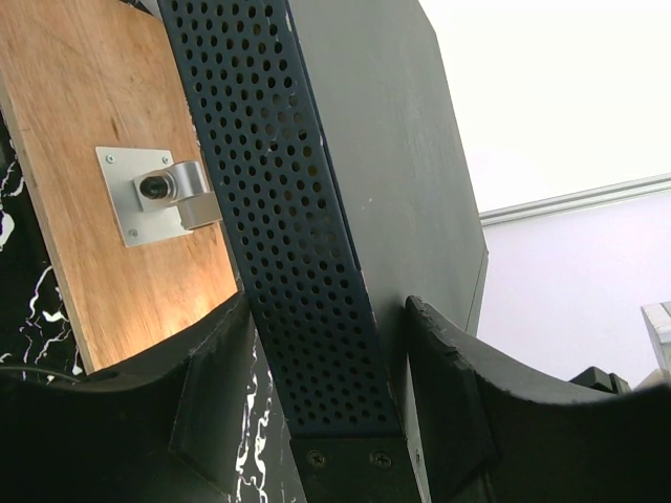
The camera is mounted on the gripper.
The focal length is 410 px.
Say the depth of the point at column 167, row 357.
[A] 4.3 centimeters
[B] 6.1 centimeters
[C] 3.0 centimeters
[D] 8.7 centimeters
[D]

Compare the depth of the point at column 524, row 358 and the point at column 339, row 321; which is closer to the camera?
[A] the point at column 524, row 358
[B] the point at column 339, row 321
[B]

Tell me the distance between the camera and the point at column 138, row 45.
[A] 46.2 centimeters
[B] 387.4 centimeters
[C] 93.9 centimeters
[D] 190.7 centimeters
[A]

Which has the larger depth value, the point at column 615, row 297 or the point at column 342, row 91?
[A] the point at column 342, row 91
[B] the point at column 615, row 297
[B]

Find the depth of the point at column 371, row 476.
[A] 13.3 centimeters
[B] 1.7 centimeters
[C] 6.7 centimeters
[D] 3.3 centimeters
[A]

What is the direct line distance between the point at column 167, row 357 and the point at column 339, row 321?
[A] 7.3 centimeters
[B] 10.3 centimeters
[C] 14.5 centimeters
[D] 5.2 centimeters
[D]

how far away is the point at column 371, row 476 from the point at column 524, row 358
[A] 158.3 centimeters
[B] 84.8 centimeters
[B]

